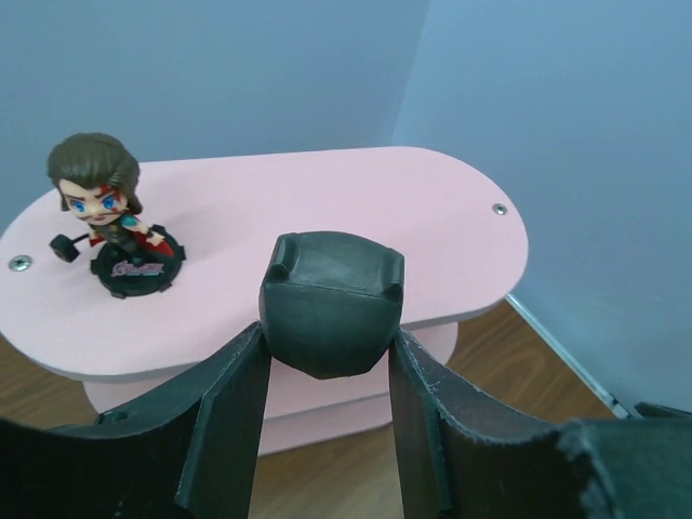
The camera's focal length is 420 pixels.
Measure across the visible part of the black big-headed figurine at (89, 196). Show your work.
Real size ≈ 10.0 cm
Opposite edges: (61, 142), (141, 294)
Size in pixels = √((141 - 61)² + (294 - 142)²) = 172 px
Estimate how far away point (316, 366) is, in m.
0.127
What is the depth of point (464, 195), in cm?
37.4
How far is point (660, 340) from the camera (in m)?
0.619
